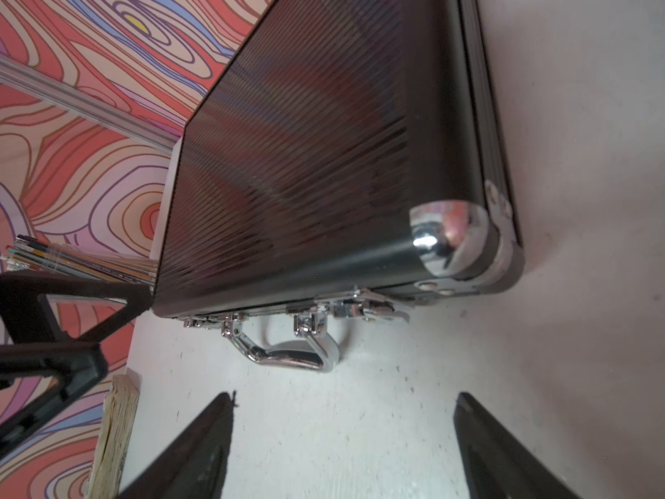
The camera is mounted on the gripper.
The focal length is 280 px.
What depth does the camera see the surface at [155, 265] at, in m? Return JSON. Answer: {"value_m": 0.527}
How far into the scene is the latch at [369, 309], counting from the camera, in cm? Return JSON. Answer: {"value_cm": 11.1}
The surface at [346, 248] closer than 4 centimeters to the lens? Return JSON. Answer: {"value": false}
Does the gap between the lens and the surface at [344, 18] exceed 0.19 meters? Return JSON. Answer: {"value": false}
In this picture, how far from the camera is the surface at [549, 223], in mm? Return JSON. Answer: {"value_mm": 112}
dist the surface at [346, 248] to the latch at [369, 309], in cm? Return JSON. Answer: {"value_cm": 2.7}
